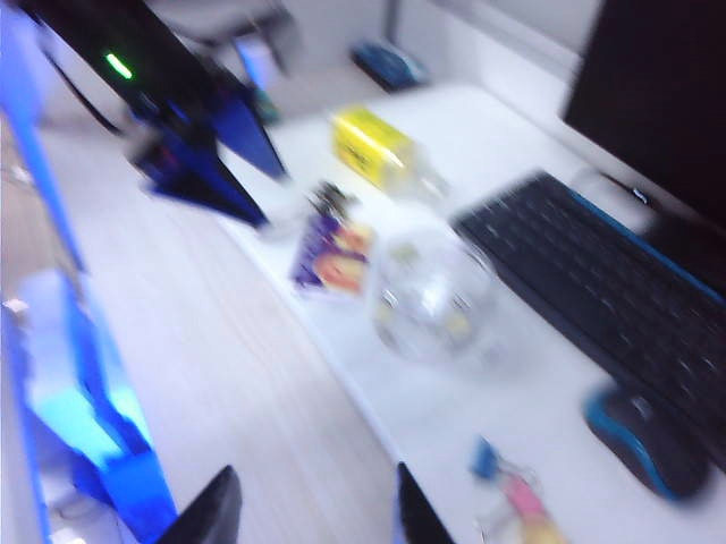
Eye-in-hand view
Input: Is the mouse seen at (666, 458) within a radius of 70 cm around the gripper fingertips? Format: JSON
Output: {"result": true}
